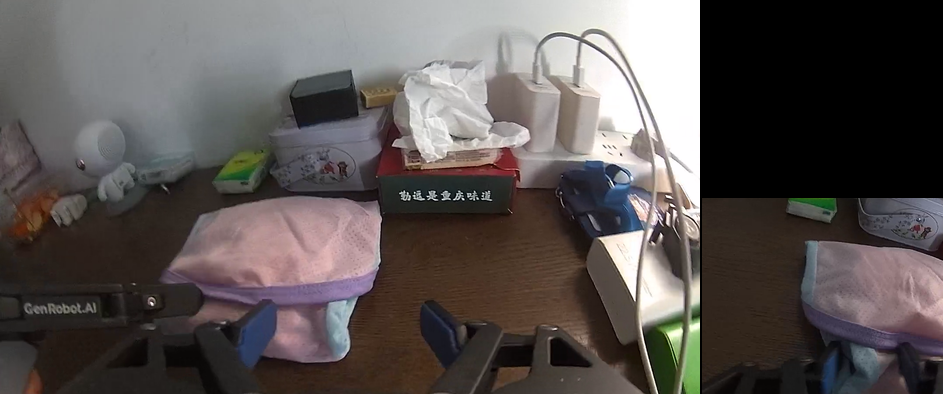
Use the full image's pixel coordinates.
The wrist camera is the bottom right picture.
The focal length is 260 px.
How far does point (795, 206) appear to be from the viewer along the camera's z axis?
0.815 ft

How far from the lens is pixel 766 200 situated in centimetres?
26.4

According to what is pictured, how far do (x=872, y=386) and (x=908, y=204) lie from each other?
0.18m

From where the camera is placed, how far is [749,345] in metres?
0.16

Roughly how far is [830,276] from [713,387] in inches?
4.23

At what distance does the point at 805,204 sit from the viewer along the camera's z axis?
0.812 feet

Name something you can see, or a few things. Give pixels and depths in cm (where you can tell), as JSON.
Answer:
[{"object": "folded pink mesh garment", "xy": [889, 289]}, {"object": "floral tin", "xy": [906, 214], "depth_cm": 24.5}]

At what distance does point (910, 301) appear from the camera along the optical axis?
15.2 centimetres

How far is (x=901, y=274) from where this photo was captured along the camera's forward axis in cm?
17.0

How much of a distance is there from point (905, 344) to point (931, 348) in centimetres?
1.9

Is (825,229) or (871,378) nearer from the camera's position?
(871,378)

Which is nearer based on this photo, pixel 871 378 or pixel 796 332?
pixel 871 378

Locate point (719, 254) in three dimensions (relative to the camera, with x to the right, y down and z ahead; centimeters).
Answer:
(-8.7, -3.3, 20.3)

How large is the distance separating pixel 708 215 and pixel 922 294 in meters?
0.21

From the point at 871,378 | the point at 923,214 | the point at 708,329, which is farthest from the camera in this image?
the point at 923,214

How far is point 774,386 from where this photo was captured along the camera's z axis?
90 mm

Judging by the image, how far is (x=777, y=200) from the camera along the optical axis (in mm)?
270

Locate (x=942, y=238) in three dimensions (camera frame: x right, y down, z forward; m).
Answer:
(0.136, -0.067, 0.267)
